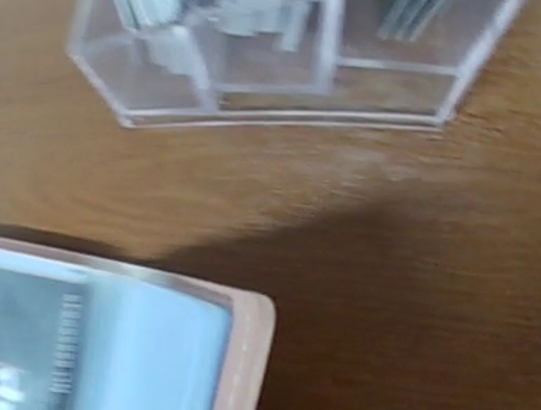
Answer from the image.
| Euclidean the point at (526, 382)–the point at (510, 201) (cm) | 4.2 |
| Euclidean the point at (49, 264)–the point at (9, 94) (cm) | 7.7 |
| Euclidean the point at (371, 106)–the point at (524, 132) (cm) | 3.9 |
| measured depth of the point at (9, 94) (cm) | 20.3 |
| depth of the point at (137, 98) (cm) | 16.1 |
